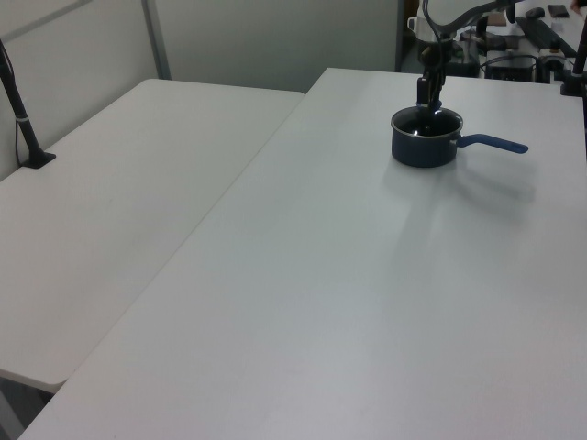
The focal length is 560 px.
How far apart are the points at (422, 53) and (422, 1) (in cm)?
11.3
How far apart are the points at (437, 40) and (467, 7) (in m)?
0.17
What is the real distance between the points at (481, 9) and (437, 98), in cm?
34.5
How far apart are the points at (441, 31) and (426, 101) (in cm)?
20.3
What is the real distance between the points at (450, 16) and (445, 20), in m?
0.01
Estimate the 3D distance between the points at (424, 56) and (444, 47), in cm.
4.7
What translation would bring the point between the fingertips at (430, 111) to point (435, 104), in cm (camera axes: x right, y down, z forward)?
1.5, -2.1, 1.4
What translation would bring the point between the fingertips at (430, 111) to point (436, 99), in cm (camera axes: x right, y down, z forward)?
1.5, -3.0, 0.6
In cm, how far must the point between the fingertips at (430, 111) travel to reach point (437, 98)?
3.6
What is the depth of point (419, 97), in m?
1.28
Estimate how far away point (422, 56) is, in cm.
125.3
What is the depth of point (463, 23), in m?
1.06
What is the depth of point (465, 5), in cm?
103.6
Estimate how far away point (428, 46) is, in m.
1.25
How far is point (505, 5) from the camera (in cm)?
99.7
